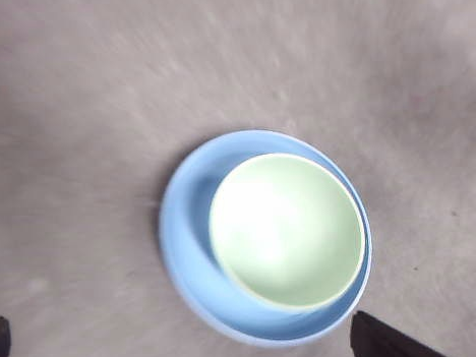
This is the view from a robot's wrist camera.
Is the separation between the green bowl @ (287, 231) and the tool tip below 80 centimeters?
Yes
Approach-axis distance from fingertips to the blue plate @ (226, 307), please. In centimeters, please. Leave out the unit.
25.3
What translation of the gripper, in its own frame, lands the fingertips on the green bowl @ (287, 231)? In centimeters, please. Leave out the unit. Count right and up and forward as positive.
(10.0, -9.9, 30.8)
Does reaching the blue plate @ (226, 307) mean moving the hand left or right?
right
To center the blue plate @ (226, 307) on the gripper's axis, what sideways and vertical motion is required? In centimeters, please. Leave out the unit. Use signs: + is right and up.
(3.8, -15.0)
